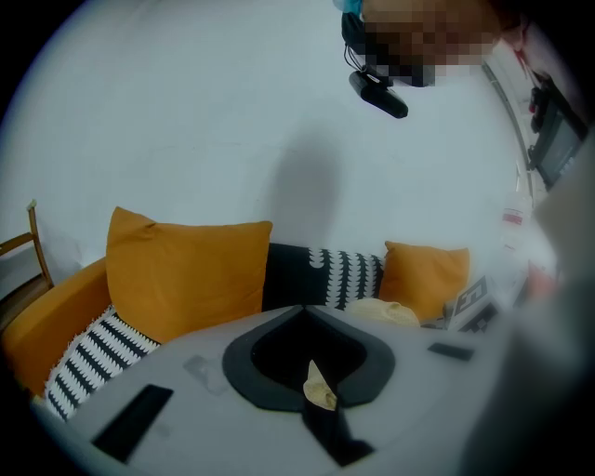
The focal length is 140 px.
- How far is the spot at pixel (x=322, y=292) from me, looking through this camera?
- about 400 millimeters
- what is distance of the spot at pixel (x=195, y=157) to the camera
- about 323 millimeters
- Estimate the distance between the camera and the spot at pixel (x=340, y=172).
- about 390 millimeters
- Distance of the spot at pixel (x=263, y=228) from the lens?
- about 285 millimeters
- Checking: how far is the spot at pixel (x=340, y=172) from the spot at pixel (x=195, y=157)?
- about 433 millimeters
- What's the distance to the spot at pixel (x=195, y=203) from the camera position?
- about 360 millimeters
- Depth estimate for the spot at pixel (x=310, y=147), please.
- about 359 millimeters
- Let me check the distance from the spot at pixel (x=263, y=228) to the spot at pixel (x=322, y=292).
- about 260 millimeters
